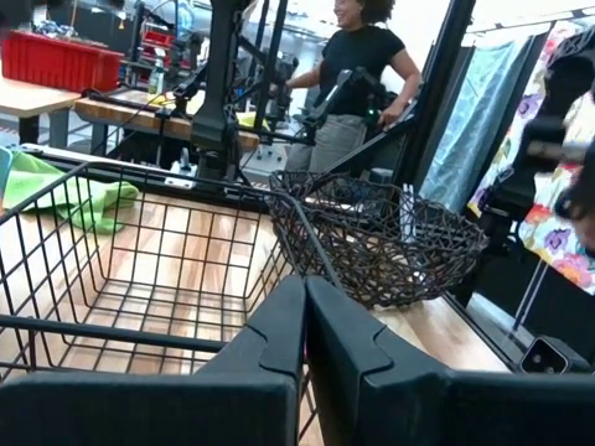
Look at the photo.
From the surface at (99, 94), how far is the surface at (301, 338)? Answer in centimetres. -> Roughly 215.4 cm
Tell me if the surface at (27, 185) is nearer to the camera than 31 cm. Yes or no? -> No
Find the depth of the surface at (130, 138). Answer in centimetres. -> Roughly 190.1 cm
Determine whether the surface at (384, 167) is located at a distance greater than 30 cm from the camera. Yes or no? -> Yes
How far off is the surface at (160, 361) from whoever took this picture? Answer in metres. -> Roughly 0.334 m
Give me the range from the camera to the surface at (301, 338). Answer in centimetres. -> Roughly 7.2 cm
